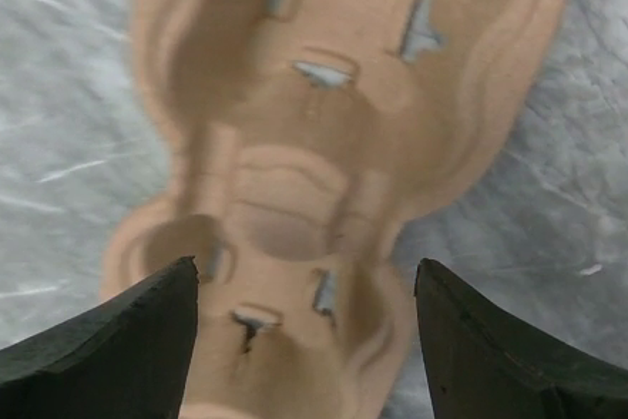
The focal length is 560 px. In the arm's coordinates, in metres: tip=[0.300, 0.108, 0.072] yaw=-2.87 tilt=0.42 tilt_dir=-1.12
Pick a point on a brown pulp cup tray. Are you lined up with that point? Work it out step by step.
Brown pulp cup tray: pixel (348, 20)
Going straight down, the gripper lands at: (314, 228)
Offset right in the image ≈ 0.007 m
Offset up in the image ≈ 0.055 m
Image right, in the arm's axes = (cos(yaw), sin(yaw)) = (cos(-2.87), sin(-2.87)) = (-0.963, -0.268)
Image up, in the arm's axes = (-sin(yaw), cos(yaw)) = (0.268, -0.963)
Move = offset right × image right + offset up × image up = 0.007 × (-0.963, -0.268) + 0.055 × (0.268, -0.963) = (0.008, -0.055) m
Target = tip + move = (0.300, 0.108) + (0.008, -0.055) = (0.308, 0.053) m
Distance to move = √(0.008² + (-0.055)²) = 0.056 m
Lined up (within 0.02 m)? 0.056 ≥ 0.02, so no
